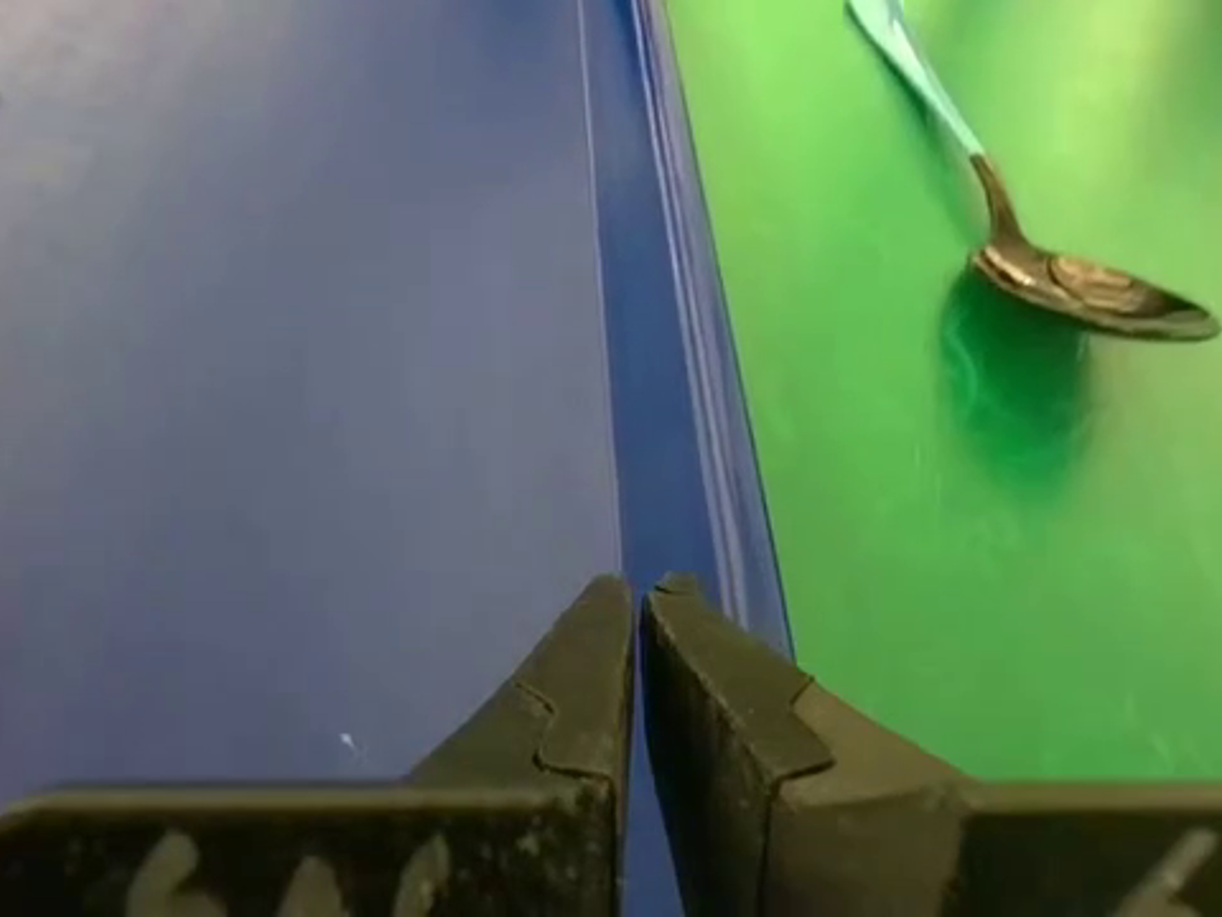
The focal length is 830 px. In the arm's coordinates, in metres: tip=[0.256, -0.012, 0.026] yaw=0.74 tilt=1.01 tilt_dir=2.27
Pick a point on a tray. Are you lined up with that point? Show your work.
Tray: pixel (174, 383)
Going straight down, the gripper lands at: (602, 723)
Offset right in the image ≈ -0.089 m
Offset up in the image ≈ 0.067 m
Image right, in the arm's axes = (cos(yaw), sin(yaw)) = (cos(0.74), sin(0.74)) = (0.738, 0.674)
Image up, in the arm's axes = (-sin(yaw), cos(yaw)) = (-0.674, 0.738)
Move = offset right × image right + offset up × image up = -0.089 × (0.738, 0.674) + 0.067 × (-0.674, 0.738) = (-0.111, -0.011) m
Target = tip + move = (0.256, -0.012) + (-0.111, -0.011) = (0.145, -0.023) m
Length of the move = √((-0.111)² + (-0.011)²) = 0.112 m
Lined up (within 0.02 m)? 0.112 ≥ 0.02, so no
